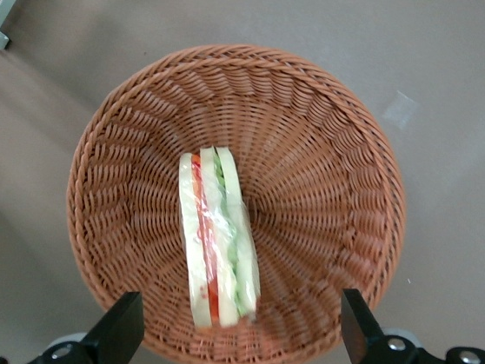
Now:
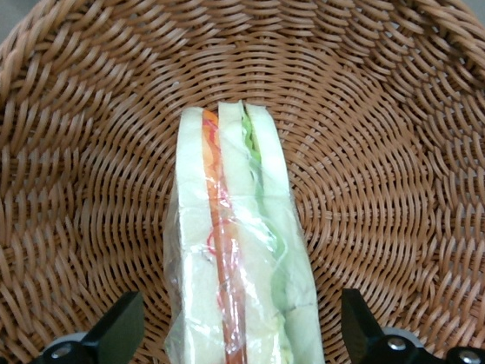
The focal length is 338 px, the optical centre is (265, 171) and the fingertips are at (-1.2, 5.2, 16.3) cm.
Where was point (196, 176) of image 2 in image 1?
[190, 198]
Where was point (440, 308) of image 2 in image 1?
[354, 253]
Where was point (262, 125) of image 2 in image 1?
[226, 161]
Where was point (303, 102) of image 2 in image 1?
[254, 134]
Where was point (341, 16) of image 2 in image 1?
[266, 85]
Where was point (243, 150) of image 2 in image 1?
[214, 179]
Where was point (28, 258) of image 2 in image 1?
[111, 247]
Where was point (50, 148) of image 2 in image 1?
[112, 186]
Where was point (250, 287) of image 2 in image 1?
[217, 252]
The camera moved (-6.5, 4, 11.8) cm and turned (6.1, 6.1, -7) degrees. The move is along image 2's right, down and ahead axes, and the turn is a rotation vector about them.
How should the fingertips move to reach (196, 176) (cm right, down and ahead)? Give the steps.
In image 1: (190, 198)
Lens distortion: small
Without the rotation = (190, 198) rotated by (-6.1, -6.1, 7) degrees = (145, 224)
Parallax in x = 145 - 196 = -51 px
Pixels from centre = 145 - 265 = -120 px
Depth = (focal length * move right - pixels from centre * move ahead) / parallax = (338 * (-6.5) - (-120) * 11.8) / (-51) = (-2197 - (-1416)) / (-51) = -781 / (-51) = 15.3 cm
Right of the camera = (x - centre x) * depth / focal length = (196 - 265) * 15.3 / 338 = -3.1 cm
Down from the camera = (y - centre y) * depth / focal length = (176 - 171) * 15.3 / 338 = 0.2 cm
From the fingertips = (right, down, depth) - fingertips = (-3.1, 0.2, 15.3) - (-1.2, 5.2, 16.3) = (-1.9, -5.0, -1.0) cm
Between the fingers? no
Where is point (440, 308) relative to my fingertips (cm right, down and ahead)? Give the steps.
In image 1: (354, 253)
Lens distortion: small
Without the rotation = (354, 253) rotated by (-6.1, -6.1, 7) degrees = (306, 298)
Parallax in x = 306 - 440 = -134 px
Pixels from centre = 306 - 265 = 41 px
Depth = (focal length * move right - pixels from centre * move ahead) / parallax = (338 * (-6.5) - 41 * 11.8) / (-134) = (-2197 - 483.8) / (-134) = -2680.8 / (-134) = 20.0 cm
Right of the camera ≈ 10.5 cm
Down from the camera ≈ 8.2 cm
From the fingertips = (right, down, depth) - fingertips = (10.5, 8.2, 20.0) - (-1.2, 5.2, 16.3) = (11.7, 3.0, 3.7) cm
Between the fingers? no
